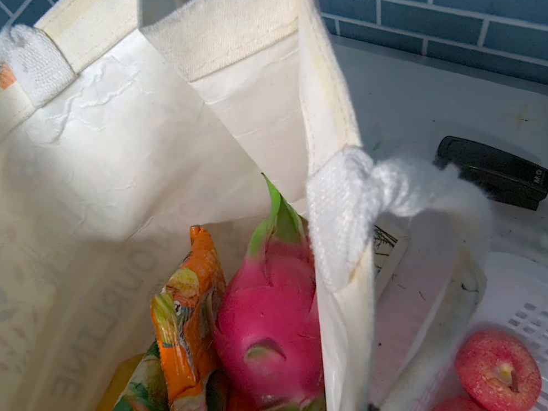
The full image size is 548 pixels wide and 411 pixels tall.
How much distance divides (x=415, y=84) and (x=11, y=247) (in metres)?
0.438

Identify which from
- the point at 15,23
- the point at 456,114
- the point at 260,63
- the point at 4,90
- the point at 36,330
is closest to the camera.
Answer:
the point at 260,63

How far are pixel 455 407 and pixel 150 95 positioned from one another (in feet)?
0.953

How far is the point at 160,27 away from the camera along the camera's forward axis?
14.6 cm

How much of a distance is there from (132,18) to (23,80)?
0.078 m

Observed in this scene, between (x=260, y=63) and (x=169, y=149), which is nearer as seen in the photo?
(x=260, y=63)

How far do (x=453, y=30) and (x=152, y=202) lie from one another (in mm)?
399

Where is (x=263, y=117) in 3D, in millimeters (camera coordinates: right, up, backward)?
(-4, 35, -163)

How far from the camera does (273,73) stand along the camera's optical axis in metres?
0.148

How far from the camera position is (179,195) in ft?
0.889

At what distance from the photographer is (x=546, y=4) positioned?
1.224 ft

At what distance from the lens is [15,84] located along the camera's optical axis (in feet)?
0.694

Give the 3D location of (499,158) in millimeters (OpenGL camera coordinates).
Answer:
(214, 41, -357)

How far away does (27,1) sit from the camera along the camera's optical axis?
2.033 feet

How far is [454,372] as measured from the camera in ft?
0.983

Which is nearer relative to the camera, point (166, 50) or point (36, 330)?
point (166, 50)

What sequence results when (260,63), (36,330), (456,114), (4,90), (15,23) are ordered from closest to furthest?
1. (260,63)
2. (4,90)
3. (36,330)
4. (456,114)
5. (15,23)

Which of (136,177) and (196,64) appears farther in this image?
(136,177)

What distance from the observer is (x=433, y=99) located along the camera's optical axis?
44.8 centimetres

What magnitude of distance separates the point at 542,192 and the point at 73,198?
391 millimetres

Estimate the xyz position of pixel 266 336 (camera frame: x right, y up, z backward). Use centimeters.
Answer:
(-0.4, -6.6, -20.0)

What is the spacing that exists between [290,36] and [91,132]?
152 millimetres

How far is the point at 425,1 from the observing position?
442 mm
